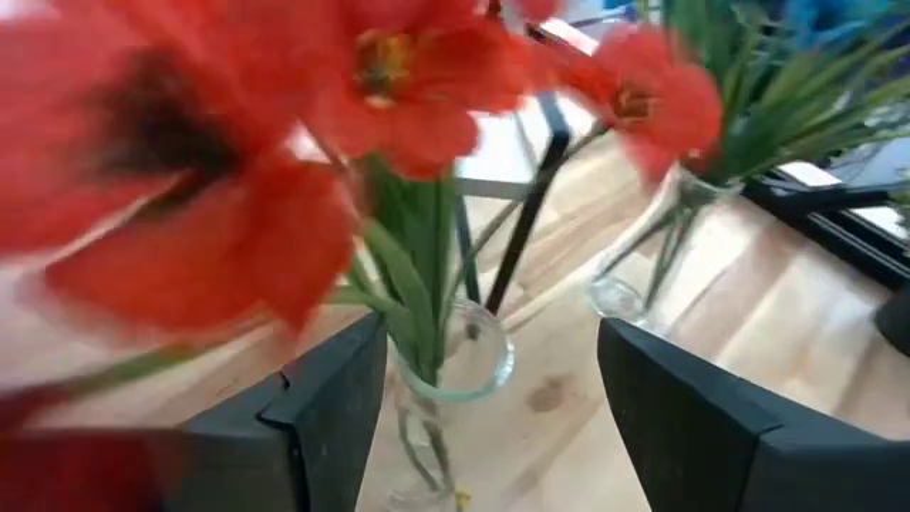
The approach-axis offset between the TCP and the vase located at (633, 276) is 0.300 metres.
To line up with the vase located at (633, 276), the gripper must shift right.
